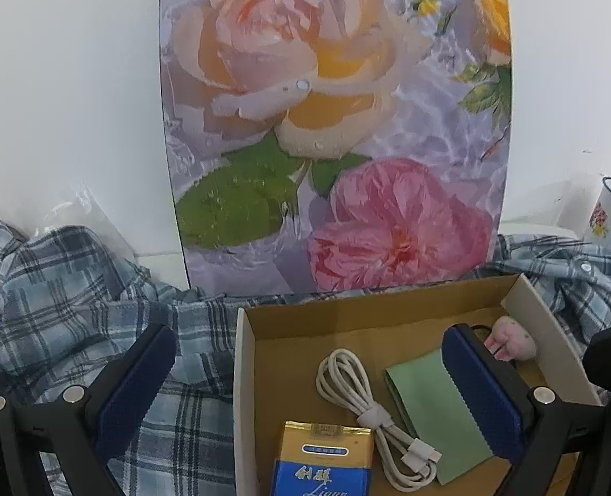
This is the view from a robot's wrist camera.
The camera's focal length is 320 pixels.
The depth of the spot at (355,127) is 23.4 cm.
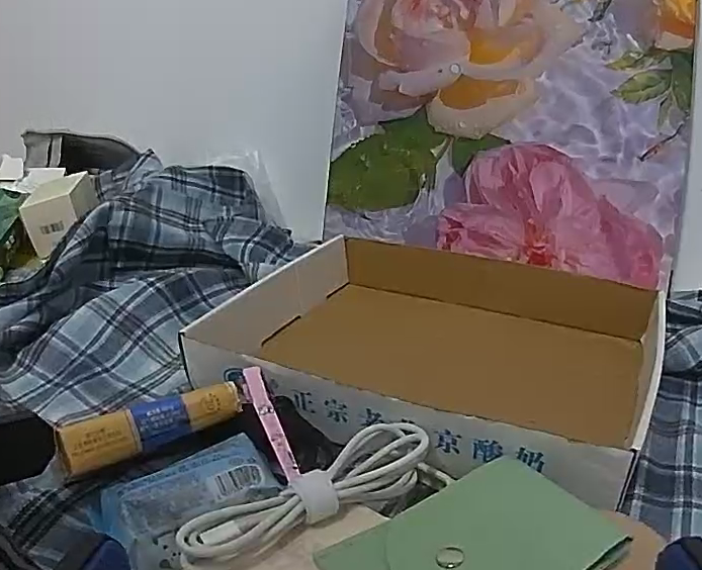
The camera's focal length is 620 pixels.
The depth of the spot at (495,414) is 32.2 cm.
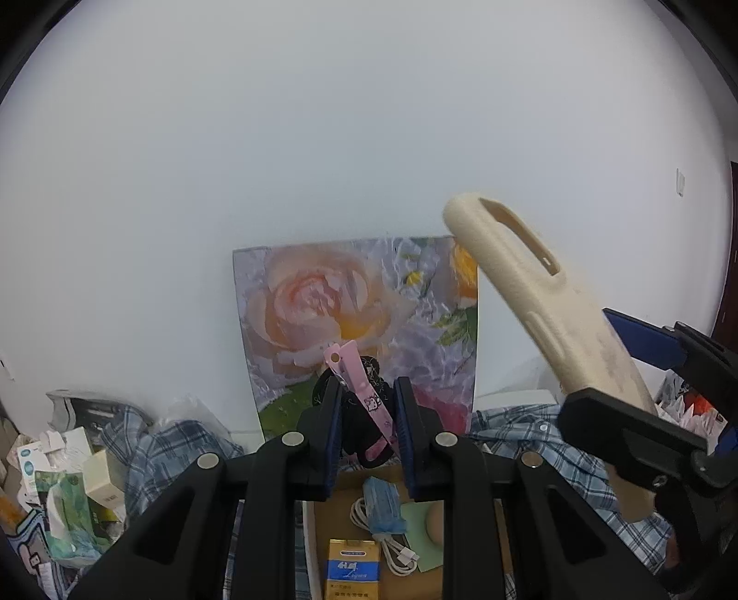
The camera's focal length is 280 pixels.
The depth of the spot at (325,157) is 29.2 cm.
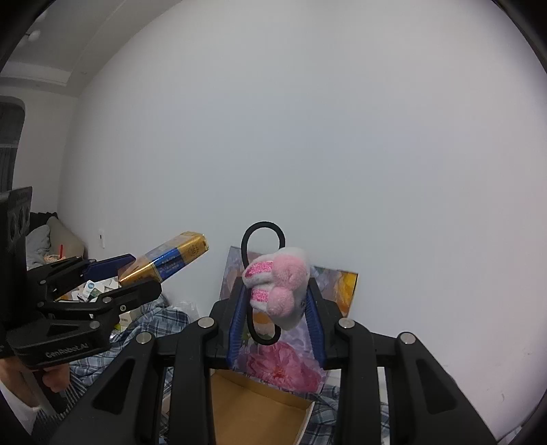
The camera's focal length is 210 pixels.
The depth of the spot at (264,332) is 42.8 cm.
